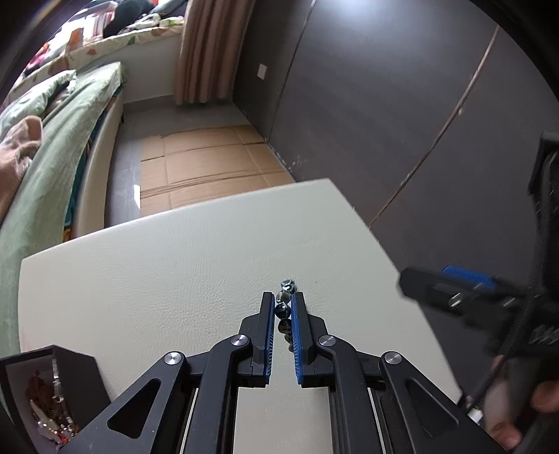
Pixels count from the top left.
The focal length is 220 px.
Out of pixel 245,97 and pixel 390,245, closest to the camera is pixel 390,245.
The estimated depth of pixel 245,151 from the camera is 104.4 cm.
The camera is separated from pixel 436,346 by 18.4 cm.
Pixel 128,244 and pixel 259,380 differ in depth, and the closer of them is pixel 259,380.
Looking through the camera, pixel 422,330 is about 19.4 cm away.
